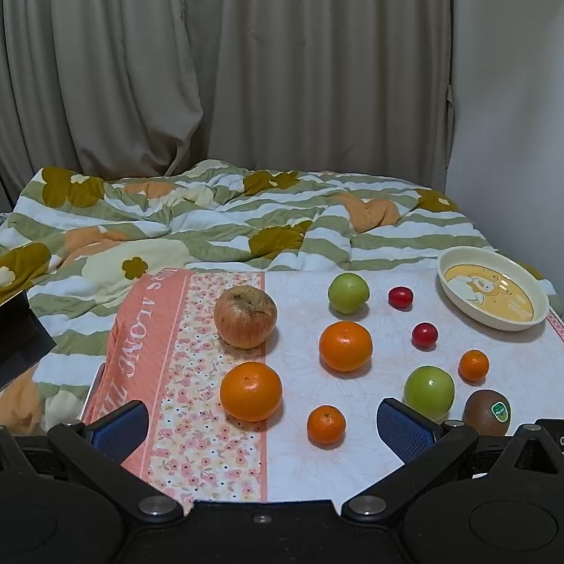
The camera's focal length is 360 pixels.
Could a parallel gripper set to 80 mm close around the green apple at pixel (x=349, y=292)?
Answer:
yes
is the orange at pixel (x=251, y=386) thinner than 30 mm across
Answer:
no
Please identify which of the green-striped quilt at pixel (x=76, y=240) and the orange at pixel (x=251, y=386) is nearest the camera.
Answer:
the orange
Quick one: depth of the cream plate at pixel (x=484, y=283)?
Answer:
506 mm
